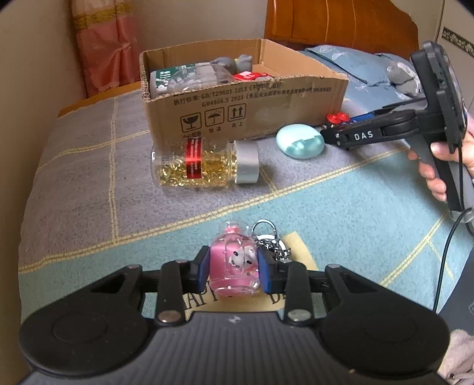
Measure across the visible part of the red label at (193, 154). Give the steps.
Physical size ≈ 3.4 cm
Edges: (193, 138), (193, 178)
Size in pixels = 178 − 138 = 40 px
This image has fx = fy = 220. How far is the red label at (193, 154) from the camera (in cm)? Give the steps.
Distance from the camera = focal length × physical size ÷ size in pixels = 220 × 3.4 ÷ 40 = 18.7 cm
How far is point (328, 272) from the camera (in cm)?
8.8
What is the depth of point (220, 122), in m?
0.22
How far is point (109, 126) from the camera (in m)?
0.27
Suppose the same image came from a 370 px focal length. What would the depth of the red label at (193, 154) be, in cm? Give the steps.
Distance from the camera = focal length × physical size ÷ size in pixels = 370 × 3.4 ÷ 40 = 31.4 cm
